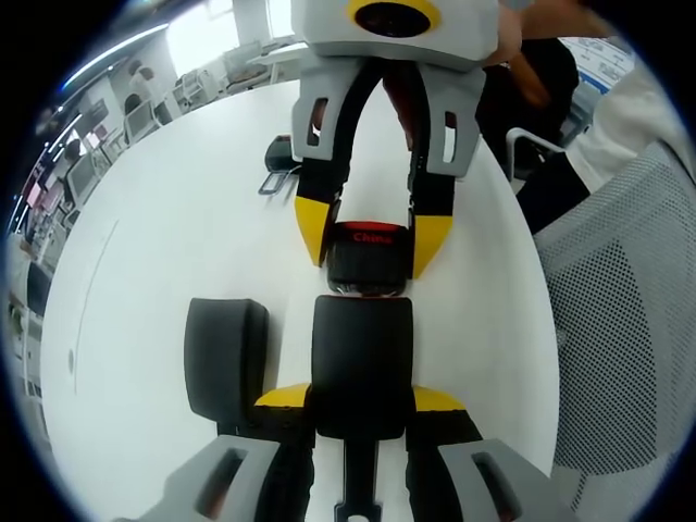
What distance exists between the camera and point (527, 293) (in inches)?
5.67

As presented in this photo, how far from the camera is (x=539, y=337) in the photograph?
0.128 m

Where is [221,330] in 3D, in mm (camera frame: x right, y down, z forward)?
(-74, 29, 107)

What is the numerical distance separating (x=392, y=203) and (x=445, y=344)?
4.58 inches

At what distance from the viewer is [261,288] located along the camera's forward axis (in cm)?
15.0

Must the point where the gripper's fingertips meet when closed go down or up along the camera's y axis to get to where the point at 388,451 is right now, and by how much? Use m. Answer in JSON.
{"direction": "down", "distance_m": 0.043}

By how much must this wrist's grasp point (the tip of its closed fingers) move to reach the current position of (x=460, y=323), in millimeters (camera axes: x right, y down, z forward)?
(64, -28, 21)

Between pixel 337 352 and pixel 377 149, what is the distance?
0.688 feet

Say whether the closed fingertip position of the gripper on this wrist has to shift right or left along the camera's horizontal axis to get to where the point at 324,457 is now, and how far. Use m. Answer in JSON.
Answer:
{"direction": "left", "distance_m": 0.022}

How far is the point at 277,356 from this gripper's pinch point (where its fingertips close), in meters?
0.055

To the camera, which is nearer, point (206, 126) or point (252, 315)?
point (252, 315)

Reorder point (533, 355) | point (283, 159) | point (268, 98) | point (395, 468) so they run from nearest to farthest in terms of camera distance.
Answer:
point (395, 468) → point (533, 355) → point (283, 159) → point (268, 98)

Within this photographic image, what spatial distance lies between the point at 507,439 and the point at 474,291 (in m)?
0.110

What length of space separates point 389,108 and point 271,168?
8.43 inches

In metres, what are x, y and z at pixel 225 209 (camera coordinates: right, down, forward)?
(-0.125, -0.064, 0.186)

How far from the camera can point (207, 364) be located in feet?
0.325

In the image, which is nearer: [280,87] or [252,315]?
[252,315]

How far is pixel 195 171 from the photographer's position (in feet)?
0.734

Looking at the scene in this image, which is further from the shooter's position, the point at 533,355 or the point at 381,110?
the point at 381,110

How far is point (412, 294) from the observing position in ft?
0.481

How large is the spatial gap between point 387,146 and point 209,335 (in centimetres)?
23.9

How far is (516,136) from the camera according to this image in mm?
452

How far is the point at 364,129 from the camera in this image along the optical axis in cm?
23.9

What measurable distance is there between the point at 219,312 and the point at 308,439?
82 millimetres

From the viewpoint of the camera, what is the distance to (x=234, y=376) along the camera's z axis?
0.099 metres

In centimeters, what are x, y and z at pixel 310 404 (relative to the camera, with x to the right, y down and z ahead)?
(-2.0, 5.5, 8.8)

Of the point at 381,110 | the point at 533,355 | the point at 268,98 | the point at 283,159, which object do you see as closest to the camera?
the point at 533,355
